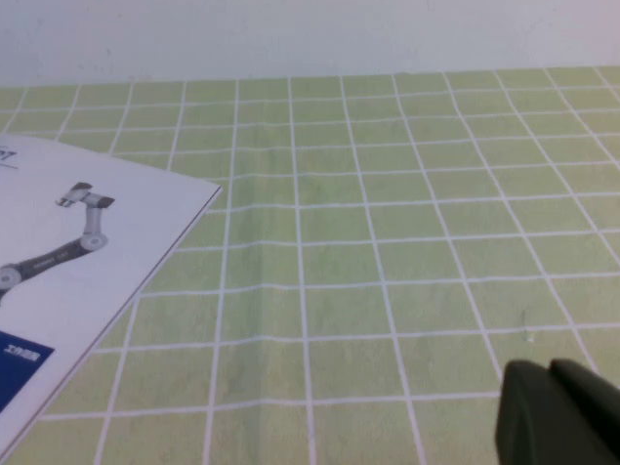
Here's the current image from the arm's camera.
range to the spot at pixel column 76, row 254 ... 0.369 metres
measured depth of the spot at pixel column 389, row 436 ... 0.273 metres
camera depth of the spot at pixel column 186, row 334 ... 0.321 metres
